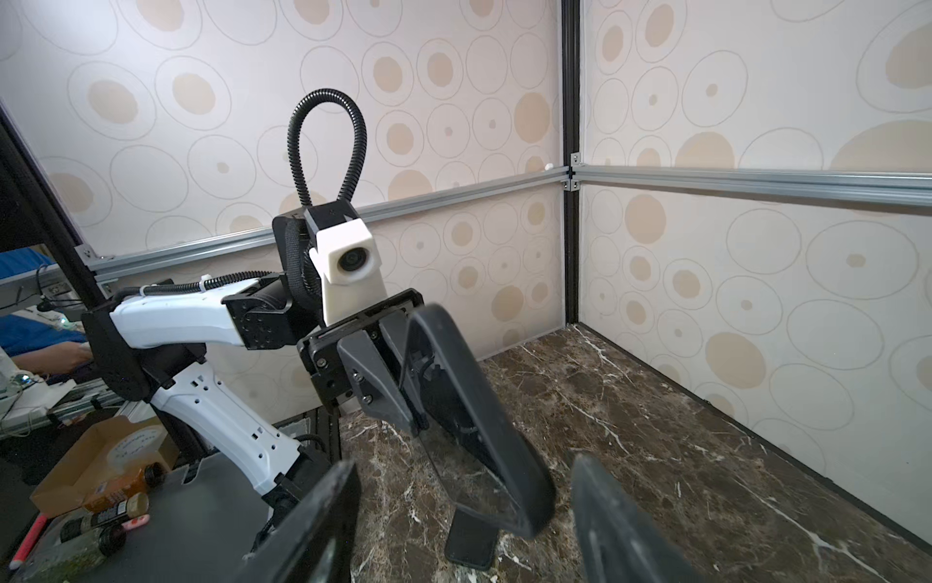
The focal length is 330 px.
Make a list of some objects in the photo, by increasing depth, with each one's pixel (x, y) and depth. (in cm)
1. black rectangular object: [471, 542]; 49.7 cm
2. plastic bottle: [137, 505]; 60.4 cm
3. plastic bottle: [108, 494]; 61.9 cm

